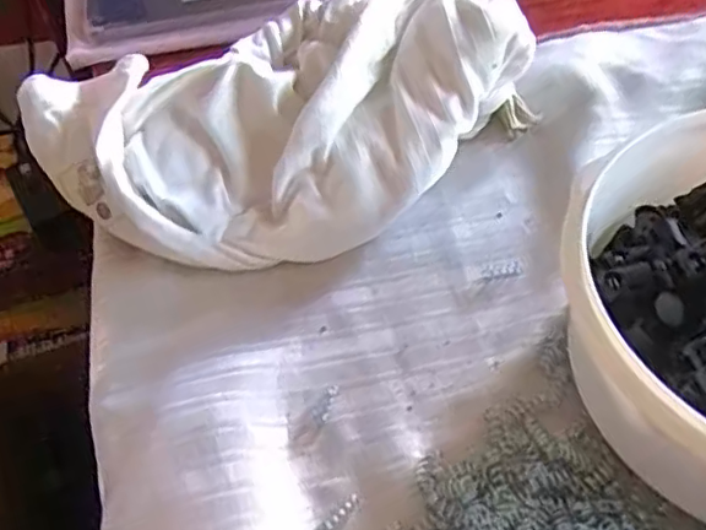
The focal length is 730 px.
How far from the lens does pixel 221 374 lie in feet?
1.050

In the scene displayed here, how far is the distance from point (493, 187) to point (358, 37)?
106 mm

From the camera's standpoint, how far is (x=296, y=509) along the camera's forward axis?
291 mm

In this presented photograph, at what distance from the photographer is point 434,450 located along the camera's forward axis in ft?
0.997

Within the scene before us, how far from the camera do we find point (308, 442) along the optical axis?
1.017 feet

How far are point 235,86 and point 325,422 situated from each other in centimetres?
17.3

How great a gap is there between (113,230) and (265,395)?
12.0 centimetres

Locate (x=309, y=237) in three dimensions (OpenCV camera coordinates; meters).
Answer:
(-0.021, -0.014, 0.353)

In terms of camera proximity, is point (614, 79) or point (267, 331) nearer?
point (267, 331)

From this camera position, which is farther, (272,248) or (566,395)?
(272,248)

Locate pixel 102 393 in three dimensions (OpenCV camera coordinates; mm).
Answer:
(-114, 58, 329)

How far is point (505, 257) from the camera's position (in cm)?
36.1

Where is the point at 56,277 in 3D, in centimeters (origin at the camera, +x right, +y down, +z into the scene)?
(-32.8, 1.4, 79.1)

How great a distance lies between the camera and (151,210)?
348mm

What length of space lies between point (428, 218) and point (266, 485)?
158mm

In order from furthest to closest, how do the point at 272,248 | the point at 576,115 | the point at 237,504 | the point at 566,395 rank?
the point at 576,115 → the point at 272,248 → the point at 566,395 → the point at 237,504

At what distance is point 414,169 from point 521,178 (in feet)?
0.226

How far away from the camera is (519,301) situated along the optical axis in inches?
13.62

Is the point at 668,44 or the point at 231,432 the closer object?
the point at 231,432

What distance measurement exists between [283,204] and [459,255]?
0.091 meters

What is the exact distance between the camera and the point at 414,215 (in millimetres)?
380

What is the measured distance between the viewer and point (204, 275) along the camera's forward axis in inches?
14.15

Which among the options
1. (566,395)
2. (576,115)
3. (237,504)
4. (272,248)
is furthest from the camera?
(576,115)
